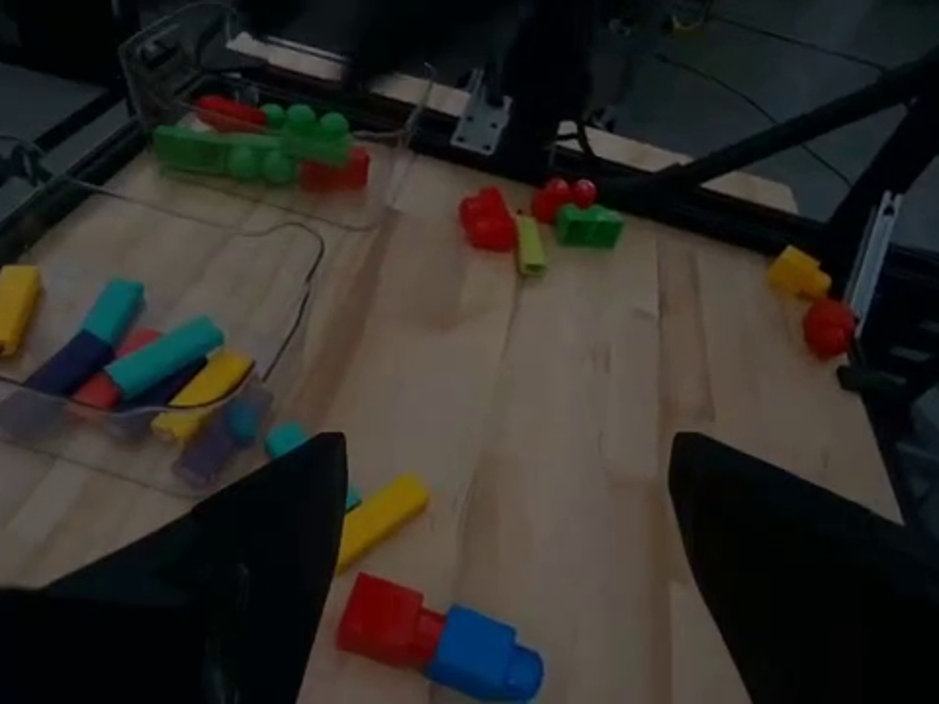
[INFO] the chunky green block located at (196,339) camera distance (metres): 0.428
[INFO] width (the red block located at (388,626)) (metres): 0.052
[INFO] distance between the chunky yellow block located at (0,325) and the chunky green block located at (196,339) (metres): 0.130
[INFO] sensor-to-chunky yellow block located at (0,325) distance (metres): 0.420
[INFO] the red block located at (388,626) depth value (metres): 0.329
